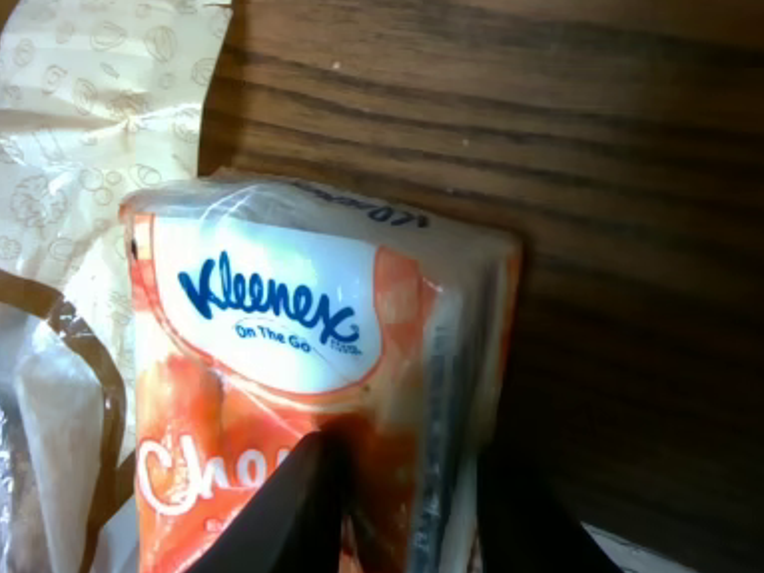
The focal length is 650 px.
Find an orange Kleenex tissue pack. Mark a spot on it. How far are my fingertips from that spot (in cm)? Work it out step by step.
Where the fingertips would meet: at (416, 470), depth ≈ 9.5 cm
Orange Kleenex tissue pack: at (324, 296), depth ≈ 7.8 cm
Ahead = object depth − fingertip depth = 7.8 − 9.5 = -1.7 cm
Right of the fingertips ≈ -1.1 cm
Down from the fingertips ≈ -2.7 cm
Total distance = √(ahead² + right² + down²) = √((-1.7)² + (-1.1)² + (-2.7)²) = 3.4 cm
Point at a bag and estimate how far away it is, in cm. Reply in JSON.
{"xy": [8, 14], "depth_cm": 11.1}
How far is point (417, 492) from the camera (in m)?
0.08
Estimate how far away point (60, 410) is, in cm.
12.5
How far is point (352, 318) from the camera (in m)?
0.08
